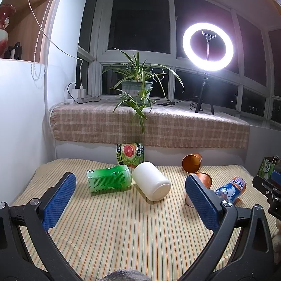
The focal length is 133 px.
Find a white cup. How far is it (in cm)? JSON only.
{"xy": [151, 180], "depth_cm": 30.9}
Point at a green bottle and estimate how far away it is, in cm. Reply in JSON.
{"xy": [109, 178], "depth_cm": 33.2}
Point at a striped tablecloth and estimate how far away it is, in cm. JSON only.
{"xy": [129, 233], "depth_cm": 22.2}
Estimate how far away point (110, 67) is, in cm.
113.1
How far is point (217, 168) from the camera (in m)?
0.458
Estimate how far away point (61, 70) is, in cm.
53.5
